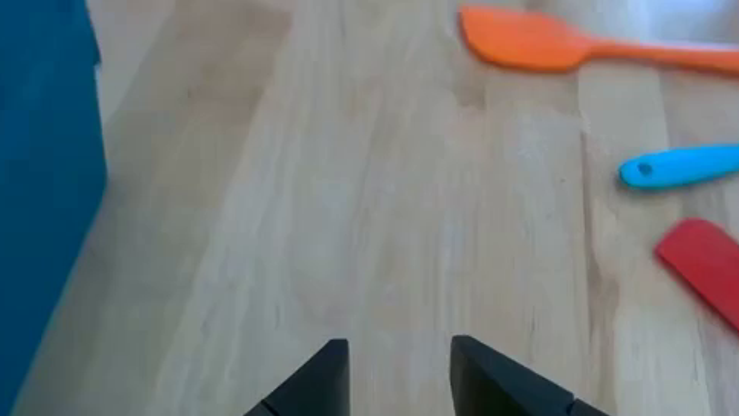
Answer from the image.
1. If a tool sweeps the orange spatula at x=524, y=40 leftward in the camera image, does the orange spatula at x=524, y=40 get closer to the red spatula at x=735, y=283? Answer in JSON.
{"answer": "no"}
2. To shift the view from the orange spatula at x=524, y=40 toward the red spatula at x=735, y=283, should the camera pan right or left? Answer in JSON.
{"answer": "right"}
